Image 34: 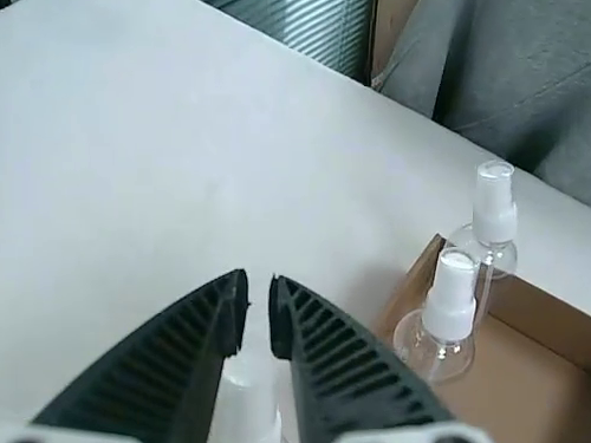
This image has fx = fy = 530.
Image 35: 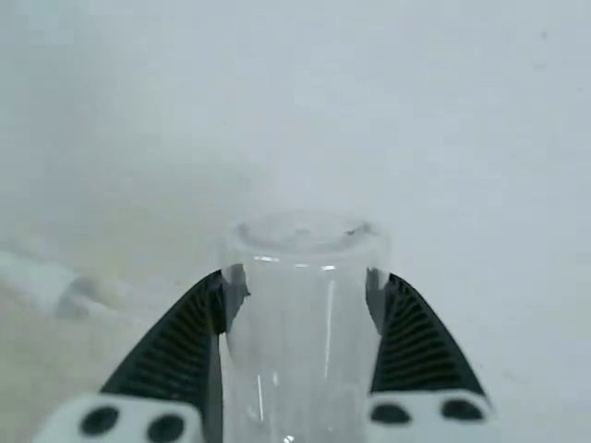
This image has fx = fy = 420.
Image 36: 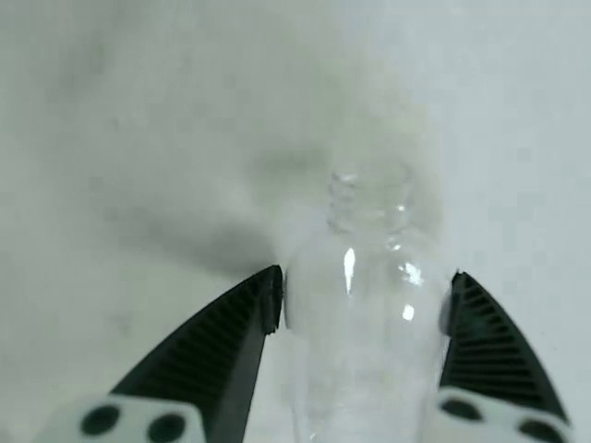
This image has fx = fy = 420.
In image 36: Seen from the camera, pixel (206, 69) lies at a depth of 9.8 cm.
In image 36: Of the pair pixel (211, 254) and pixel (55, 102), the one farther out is pixel (211, 254).
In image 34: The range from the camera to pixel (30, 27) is 60.3 cm.
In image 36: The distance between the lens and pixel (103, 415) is 7.4 cm.
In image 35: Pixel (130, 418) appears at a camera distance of 7.3 cm.
